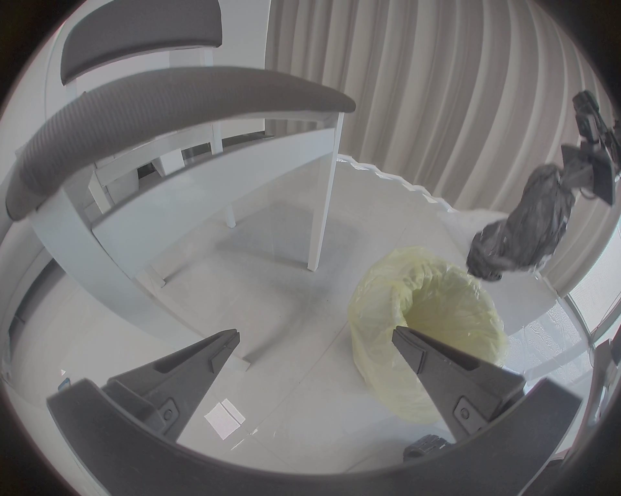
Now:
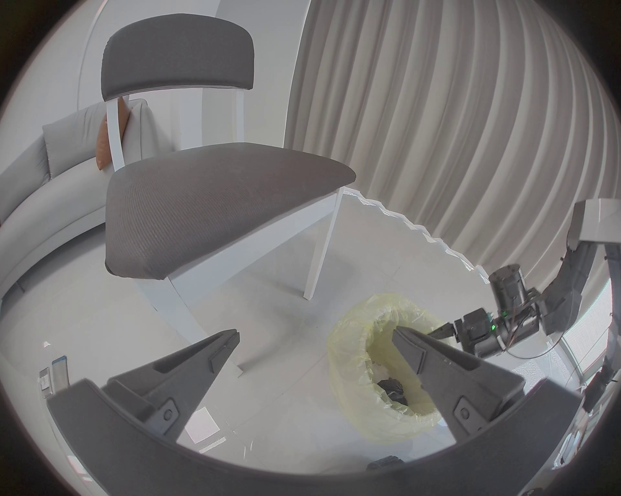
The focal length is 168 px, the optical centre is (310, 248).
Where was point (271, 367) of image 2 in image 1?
[282, 354]
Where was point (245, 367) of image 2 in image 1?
[252, 358]
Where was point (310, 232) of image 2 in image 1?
[305, 201]
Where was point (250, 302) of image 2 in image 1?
[248, 283]
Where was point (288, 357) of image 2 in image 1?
[300, 338]
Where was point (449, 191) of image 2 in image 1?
[446, 147]
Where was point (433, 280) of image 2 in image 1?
[441, 239]
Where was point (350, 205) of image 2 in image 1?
[343, 171]
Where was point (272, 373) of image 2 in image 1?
[284, 359]
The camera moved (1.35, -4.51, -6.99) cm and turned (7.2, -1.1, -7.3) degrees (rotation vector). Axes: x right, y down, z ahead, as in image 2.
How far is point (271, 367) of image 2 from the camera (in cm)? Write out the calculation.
Same point in image 1: (282, 354)
Lens distortion: too large to triangulate
Depth ~ 38.6 cm
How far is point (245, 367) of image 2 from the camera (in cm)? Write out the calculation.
Same point in image 1: (252, 358)
Lens distortion: too large to triangulate
Depth ~ 37.2 cm
